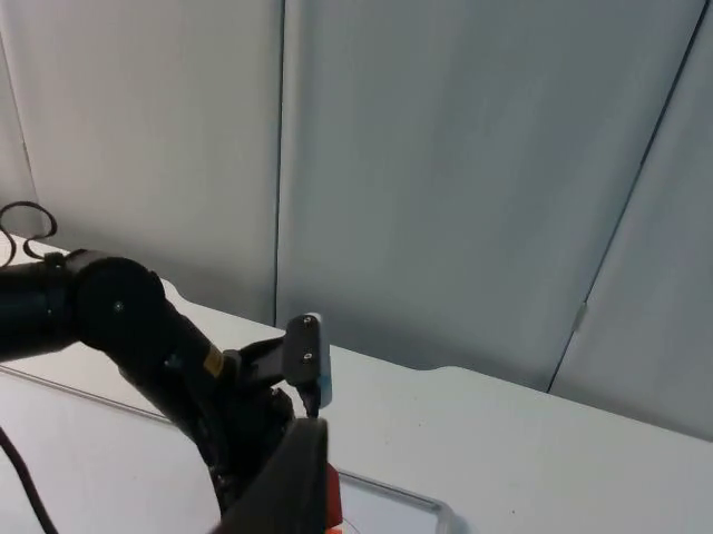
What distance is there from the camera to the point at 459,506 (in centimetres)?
73.2

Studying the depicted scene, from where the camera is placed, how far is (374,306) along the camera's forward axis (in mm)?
930

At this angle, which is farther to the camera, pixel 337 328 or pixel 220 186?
pixel 337 328

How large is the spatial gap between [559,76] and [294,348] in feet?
1.306

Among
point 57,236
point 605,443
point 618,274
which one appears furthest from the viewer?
point 57,236

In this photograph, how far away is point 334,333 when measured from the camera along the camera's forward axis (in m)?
0.989

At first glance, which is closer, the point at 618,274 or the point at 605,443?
the point at 618,274

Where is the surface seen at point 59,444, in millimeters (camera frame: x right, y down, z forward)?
(-315, 169, 730)

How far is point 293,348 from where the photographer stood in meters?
0.473

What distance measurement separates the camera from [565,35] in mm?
644

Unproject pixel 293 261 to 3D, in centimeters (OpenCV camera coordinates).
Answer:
(-8.5, -3.4, 93.5)

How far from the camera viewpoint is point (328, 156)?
2.671 ft

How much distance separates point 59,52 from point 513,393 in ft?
2.365

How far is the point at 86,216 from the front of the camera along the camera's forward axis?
1.028m

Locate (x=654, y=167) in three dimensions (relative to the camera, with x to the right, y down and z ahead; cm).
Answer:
(30.0, -12.0, 68.8)

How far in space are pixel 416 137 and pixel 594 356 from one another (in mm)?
356

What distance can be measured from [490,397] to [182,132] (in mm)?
519

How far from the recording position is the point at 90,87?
88.1cm

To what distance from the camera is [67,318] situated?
37.8 centimetres

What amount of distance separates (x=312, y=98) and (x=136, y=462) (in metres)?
0.444

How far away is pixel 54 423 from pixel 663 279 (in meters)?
0.690

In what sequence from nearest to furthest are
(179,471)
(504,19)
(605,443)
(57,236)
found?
(504,19) → (179,471) → (605,443) → (57,236)

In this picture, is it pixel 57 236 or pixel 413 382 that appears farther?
pixel 57 236
